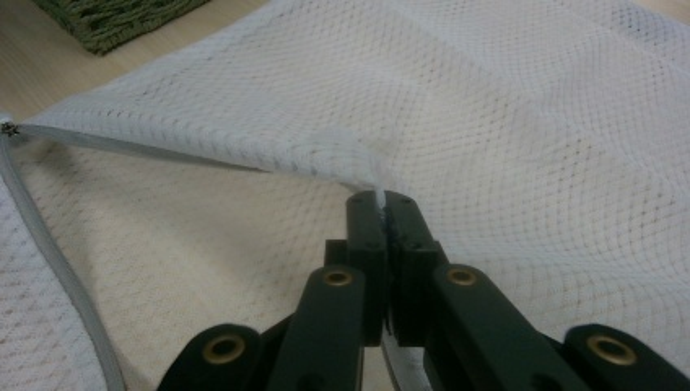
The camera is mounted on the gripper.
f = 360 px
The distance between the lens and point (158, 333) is 14.8 centimeters.
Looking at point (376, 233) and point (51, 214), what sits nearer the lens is point (376, 233).
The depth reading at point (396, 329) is 8.0 centimeters.
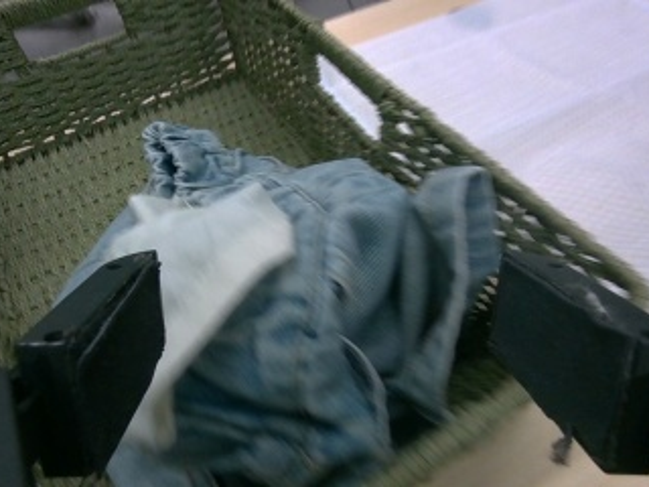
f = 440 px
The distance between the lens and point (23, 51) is 32.1 centimeters.
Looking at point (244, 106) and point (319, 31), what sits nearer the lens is point (319, 31).
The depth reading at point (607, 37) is 41.3 centimeters.
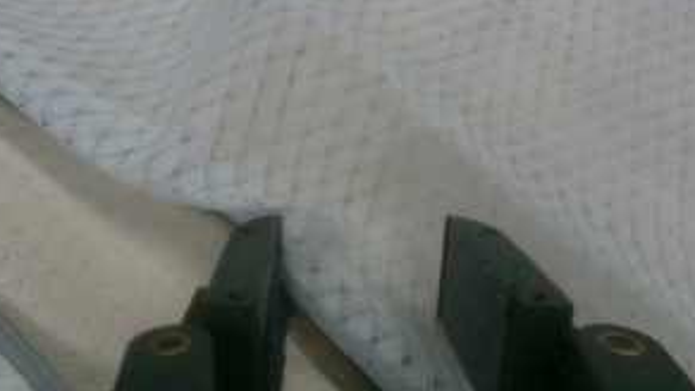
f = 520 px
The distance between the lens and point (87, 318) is 9.2 centimeters.
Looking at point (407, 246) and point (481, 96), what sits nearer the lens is point (407, 246).
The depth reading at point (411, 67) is 12.9 centimeters.
